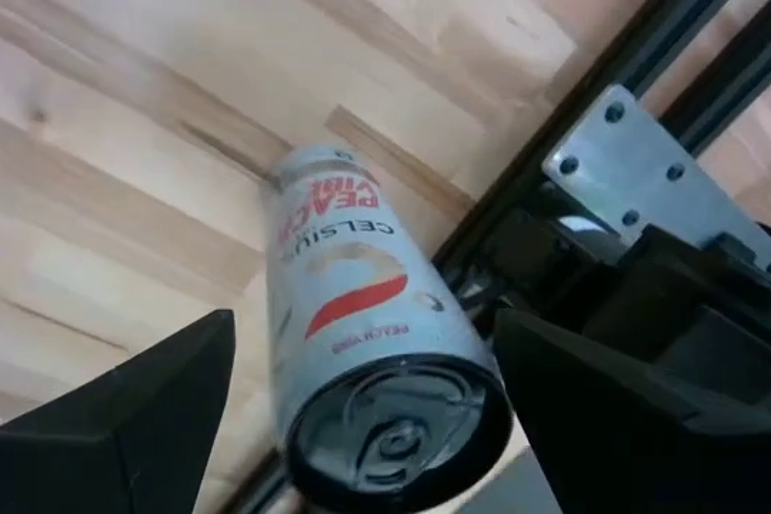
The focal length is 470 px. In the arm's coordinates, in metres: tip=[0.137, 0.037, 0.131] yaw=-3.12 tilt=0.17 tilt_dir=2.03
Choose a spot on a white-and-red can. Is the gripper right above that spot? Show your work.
White-and-red can: at (369, 343)
Where the gripper would land: (376, 331)
Error right in the picture ≈ -0.003 m
Error up in the picture ≈ 0.004 m
Picture right, in the arm's axes = (cos(yaw), sin(yaw)) = (cos(-3.12), sin(-3.12)) = (-1.000, -0.022)
Picture up, in the arm's axes = (-sin(yaw), cos(yaw)) = (0.022, -1.000)
Move = error right × picture right + error up × picture up = -0.003 × (-1.000, -0.022) + 0.004 × (0.022, -1.000) = (0.003, -0.004) m
Target = tip + move = (0.137, 0.037) + (0.003, -0.004) = (0.140, 0.033) m
Length of the move = √(0.003² + (-0.004)²) = 0.005 m
Lined up (within 0.02 m)? 0.005 < 0.02, so yes
